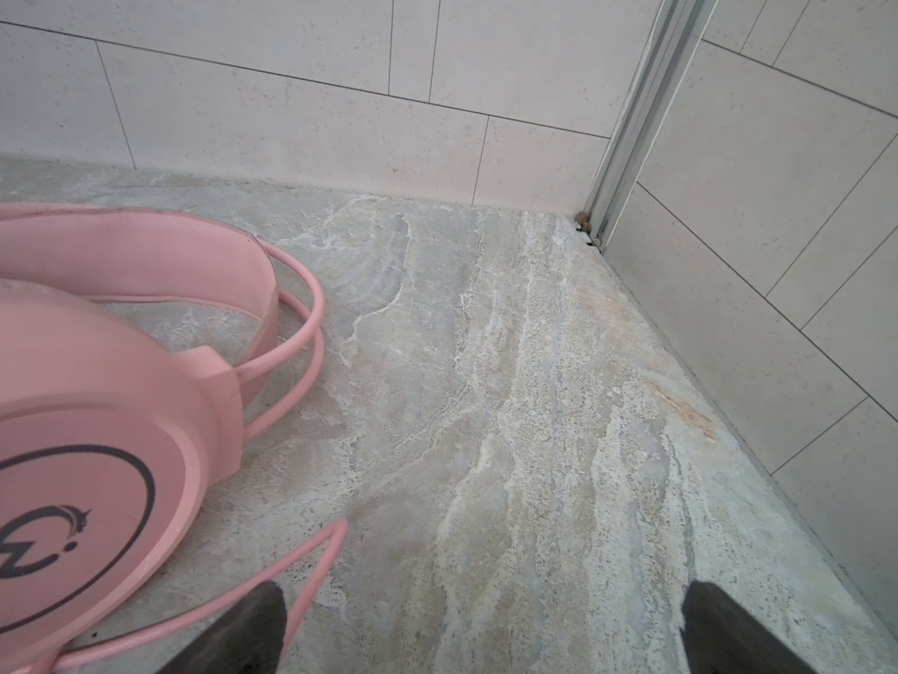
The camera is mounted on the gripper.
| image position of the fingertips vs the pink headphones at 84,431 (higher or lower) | Lower |
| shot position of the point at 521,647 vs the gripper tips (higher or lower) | Lower |
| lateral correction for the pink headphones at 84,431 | Left |
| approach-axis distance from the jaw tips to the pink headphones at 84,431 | 2.6 centimeters |
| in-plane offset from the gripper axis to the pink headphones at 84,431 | Left by 10.0 centimeters, then up by 2.8 centimeters |
